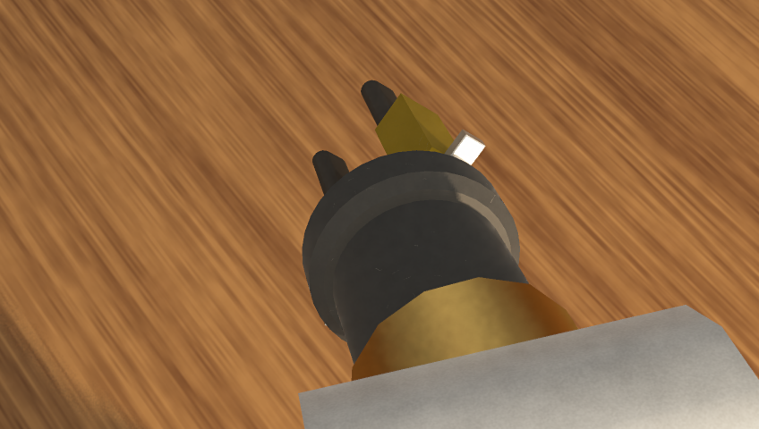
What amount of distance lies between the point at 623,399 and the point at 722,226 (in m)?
0.551

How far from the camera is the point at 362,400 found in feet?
0.939

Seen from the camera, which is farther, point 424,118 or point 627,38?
point 627,38

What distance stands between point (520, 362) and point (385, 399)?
0.038 metres

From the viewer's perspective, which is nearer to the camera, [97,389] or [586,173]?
[97,389]

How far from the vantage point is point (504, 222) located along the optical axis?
0.419m

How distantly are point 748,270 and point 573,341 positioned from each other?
51.6 cm

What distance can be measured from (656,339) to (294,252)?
0.513 meters

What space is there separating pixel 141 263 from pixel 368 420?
532mm

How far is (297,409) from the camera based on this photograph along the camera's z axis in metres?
0.728

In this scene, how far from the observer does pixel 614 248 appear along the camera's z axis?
30.78 inches

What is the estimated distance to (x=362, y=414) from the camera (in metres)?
0.279

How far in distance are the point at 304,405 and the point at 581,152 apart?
0.566m

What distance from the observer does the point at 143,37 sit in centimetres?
87.9

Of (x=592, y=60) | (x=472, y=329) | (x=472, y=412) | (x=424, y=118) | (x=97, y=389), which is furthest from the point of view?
(x=592, y=60)

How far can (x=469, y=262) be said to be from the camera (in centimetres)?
36.5

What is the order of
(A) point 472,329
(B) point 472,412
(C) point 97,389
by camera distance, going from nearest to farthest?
(B) point 472,412, (A) point 472,329, (C) point 97,389

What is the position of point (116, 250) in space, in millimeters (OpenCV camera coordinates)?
(-190, 26, 787)

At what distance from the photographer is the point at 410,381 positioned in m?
0.294

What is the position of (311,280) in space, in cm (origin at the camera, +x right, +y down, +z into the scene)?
(-2.6, 2.5, 41.7)

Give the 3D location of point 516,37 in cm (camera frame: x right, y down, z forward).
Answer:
(11.0, -14.3, 87.4)

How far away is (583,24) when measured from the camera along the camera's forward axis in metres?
0.879
